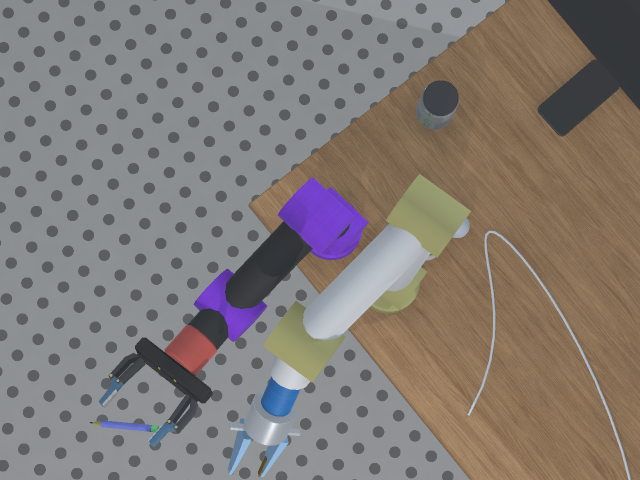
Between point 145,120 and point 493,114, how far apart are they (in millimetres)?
1117

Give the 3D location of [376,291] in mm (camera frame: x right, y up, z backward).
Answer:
(80, -73, -2736)

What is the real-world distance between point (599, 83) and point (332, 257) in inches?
22.87

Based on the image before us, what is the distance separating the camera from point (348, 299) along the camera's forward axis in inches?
107.87

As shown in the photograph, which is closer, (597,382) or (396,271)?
(396,271)

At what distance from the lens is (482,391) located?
11.150 feet

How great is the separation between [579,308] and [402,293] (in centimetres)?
35.3

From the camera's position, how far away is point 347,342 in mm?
4288

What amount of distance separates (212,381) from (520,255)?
3.458 feet

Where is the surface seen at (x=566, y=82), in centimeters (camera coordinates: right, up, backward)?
(44.3, 28.3, -348.6)

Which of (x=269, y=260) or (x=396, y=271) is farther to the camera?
(x=269, y=260)

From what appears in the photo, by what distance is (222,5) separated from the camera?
439.5 cm

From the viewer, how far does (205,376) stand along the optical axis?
426.1cm

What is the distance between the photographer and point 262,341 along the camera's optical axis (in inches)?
168.48

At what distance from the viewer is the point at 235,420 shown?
424.9 centimetres

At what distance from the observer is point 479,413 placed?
3.392 m

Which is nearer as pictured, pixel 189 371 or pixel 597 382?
pixel 189 371

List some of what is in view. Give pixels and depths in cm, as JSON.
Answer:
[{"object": "pen", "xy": [126, 426], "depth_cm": 307.1}, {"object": "jar", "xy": [437, 105], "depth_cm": 335.4}]
